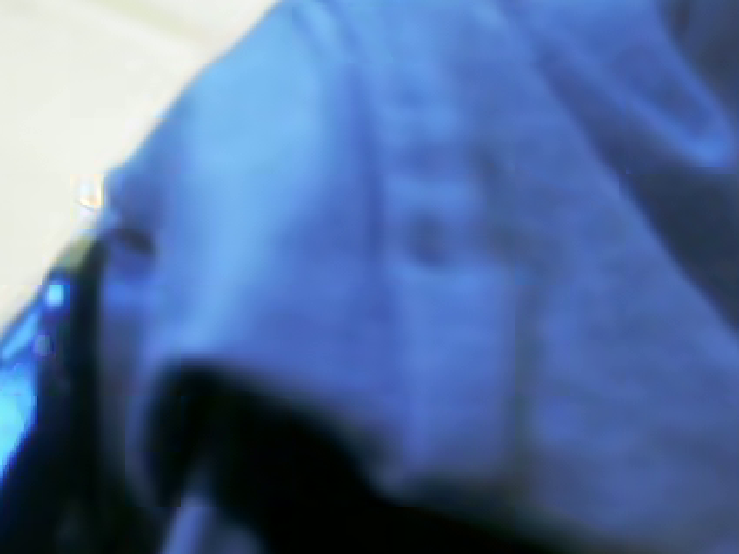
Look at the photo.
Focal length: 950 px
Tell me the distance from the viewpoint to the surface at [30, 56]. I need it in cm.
Roughly 49.5 cm.
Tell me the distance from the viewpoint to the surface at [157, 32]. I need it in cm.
Roughly 47.4 cm.
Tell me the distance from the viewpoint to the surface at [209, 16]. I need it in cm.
Roughly 46.8 cm.
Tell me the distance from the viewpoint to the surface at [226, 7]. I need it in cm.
Roughly 46.8 cm.
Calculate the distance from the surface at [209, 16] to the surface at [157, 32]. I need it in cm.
Roughly 2.8 cm.
